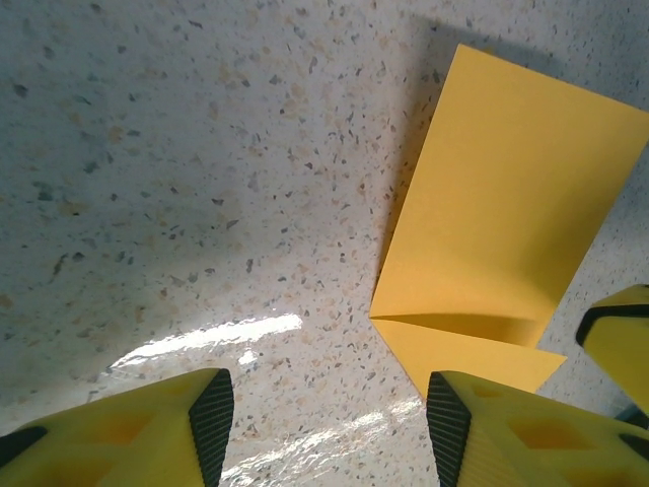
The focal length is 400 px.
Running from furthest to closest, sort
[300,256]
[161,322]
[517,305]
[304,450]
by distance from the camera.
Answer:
1. [517,305]
2. [304,450]
3. [300,256]
4. [161,322]

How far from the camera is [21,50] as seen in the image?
7.9 centimetres

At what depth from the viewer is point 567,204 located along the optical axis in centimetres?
15.7

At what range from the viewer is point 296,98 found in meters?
0.116

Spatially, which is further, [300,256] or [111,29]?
[300,256]

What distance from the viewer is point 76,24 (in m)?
0.082

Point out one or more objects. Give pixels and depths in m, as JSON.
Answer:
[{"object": "paper", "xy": [497, 203], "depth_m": 0.151}]

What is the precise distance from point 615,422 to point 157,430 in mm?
76

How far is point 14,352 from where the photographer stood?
89 millimetres

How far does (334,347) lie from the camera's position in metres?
0.147

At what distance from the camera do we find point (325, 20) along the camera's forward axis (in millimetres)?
115

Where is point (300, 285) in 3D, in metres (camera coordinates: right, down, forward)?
(-0.008, 0.014, 0.132)

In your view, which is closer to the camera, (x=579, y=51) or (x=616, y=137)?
(x=616, y=137)

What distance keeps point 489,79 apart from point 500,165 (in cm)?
3.1

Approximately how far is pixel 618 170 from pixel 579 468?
5.50 inches

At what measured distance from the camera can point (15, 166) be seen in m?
0.082

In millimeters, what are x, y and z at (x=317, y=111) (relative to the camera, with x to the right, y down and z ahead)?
(-2, -40, 121)

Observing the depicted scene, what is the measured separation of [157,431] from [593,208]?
0.570ft
